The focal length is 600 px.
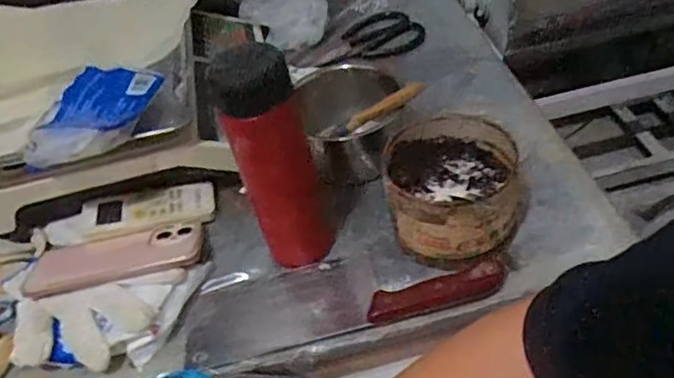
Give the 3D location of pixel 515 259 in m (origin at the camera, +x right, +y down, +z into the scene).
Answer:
(0.164, 0.065, 0.542)

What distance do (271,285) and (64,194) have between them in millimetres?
245

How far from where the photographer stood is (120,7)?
32.10 inches

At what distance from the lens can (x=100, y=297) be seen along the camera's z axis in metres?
0.554

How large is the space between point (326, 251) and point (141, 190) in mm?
230

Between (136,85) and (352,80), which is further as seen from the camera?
(352,80)

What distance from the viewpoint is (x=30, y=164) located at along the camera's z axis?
0.569 meters

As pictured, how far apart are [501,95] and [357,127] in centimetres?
22.8

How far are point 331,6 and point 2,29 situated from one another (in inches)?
17.85

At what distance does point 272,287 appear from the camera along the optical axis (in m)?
0.568

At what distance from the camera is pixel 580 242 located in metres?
0.545

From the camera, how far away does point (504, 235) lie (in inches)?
20.77

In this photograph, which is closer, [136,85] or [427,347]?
[427,347]

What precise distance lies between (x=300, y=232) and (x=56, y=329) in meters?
0.233

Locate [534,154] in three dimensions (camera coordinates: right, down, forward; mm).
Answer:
(217, -38, 646)

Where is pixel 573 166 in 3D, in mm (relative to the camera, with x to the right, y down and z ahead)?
(253, -25, 630)

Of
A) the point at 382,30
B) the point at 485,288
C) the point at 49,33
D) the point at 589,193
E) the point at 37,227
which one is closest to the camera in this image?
the point at 485,288

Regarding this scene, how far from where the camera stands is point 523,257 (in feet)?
1.788

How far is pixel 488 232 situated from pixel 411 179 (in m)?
0.086

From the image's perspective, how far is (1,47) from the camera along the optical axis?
78.3 centimetres

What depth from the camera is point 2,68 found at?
0.782 m

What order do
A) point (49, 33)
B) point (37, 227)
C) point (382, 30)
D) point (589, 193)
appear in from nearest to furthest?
1. point (589, 193)
2. point (37, 227)
3. point (49, 33)
4. point (382, 30)

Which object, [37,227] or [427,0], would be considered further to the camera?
[427,0]
